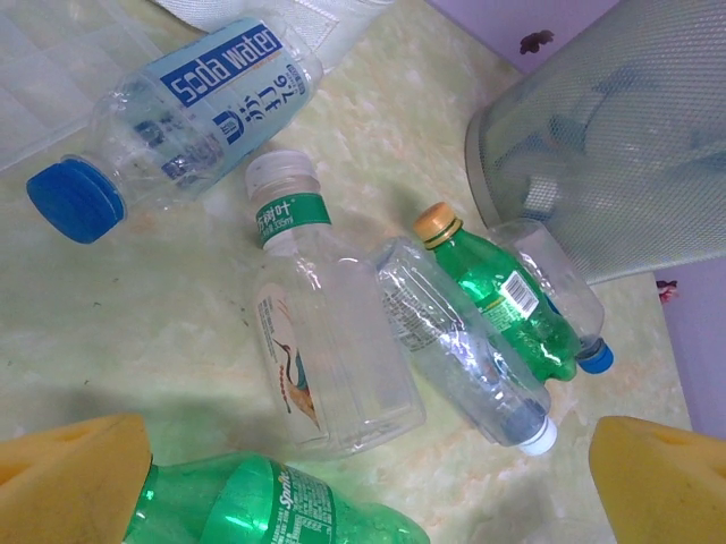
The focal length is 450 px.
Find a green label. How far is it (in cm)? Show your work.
Pixel: (303, 209)
Edges: (257, 226), (323, 204)
Apparent size = sqrt((323 - 257)^2 + (226 - 204)^2) = 70 px
Physical size: about 3.8 cm
Distance from the camera = focal length * physical size / apparent size = 450 * 3.8 / 70 = 24.4 cm
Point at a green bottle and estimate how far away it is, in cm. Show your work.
Pixel: (503, 289)
Edges: (431, 207), (574, 374)
Apparent size = sqrt((574 - 431)^2 + (374 - 207)^2) = 220 px
Physical size: about 16.1 cm
Distance from the camera = focal length * physical size / apparent size = 450 * 16.1 / 220 = 32.9 cm
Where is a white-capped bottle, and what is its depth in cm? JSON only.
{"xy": [346, 396], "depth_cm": 19.8}
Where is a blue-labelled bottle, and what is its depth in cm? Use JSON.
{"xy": [183, 119], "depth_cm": 19.3}
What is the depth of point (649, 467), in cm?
7.3
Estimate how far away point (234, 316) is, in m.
0.239
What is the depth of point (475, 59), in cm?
49.4
